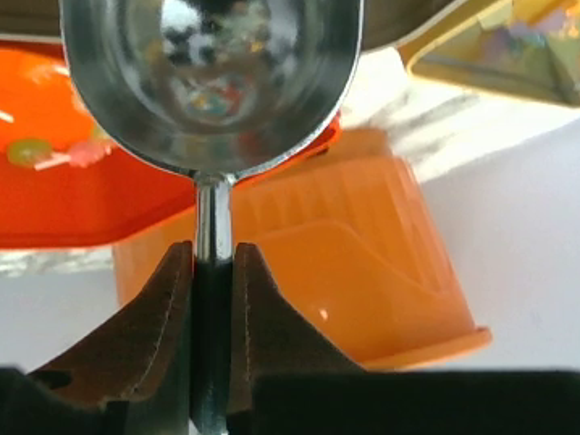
A straight line from the surface at [144, 128] to the surface at [275, 131] would be 27 mm long.
Looking through the camera, the surface at [144, 128] is about 129 mm away.
The z-distance from the camera to the surface at [567, 34] is 330 mm.
The surface at [291, 181] sits 451 mm from the camera.
Weighing the surface at [147, 198] against the surface at [275, 131] for camera distance, the nearer is the surface at [275, 131].
